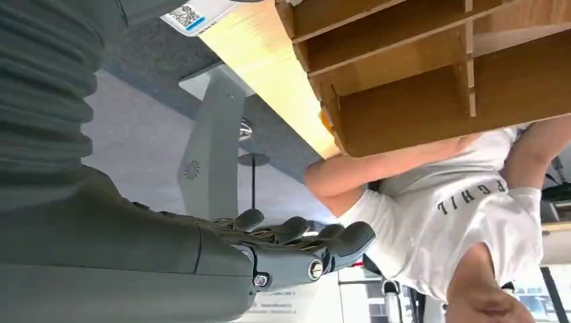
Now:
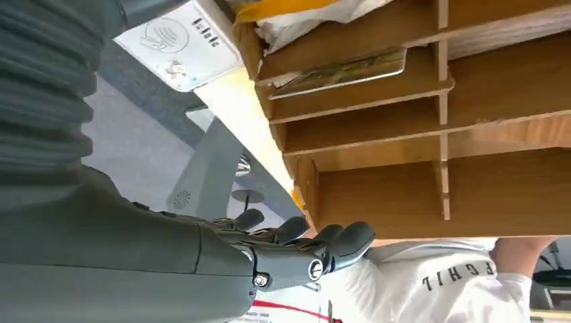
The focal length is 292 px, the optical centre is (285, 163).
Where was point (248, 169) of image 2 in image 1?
[250, 133]
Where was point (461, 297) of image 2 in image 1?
[476, 216]
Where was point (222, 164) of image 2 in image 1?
[225, 129]
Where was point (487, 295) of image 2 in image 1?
[500, 210]
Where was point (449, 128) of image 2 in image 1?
[474, 14]
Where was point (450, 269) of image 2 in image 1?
[463, 192]
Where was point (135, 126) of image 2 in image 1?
[130, 105]
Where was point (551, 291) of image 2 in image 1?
[556, 205]
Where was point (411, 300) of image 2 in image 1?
[429, 225]
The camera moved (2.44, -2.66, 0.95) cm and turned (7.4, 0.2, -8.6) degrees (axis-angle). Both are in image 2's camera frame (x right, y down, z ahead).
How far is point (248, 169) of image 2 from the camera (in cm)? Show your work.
In image 1: (250, 133)
Lens distortion: small
With the camera's turn undone = (250, 133) rotated by (-7.4, -0.2, 8.6) degrees = (251, 166)
Parallax in x = 251 - 248 = 3 px, too small to triangulate
Depth by eye ~ 205.4 cm
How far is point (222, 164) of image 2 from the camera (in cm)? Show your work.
In image 1: (225, 129)
Lens distortion: small
With the camera's turn undone = (225, 129) rotated by (-7.4, -0.2, 8.6) degrees = (227, 158)
Parallax in y = 158 - 164 = -6 px, too small to triangulate
Depth by eye ~ 138.6 cm
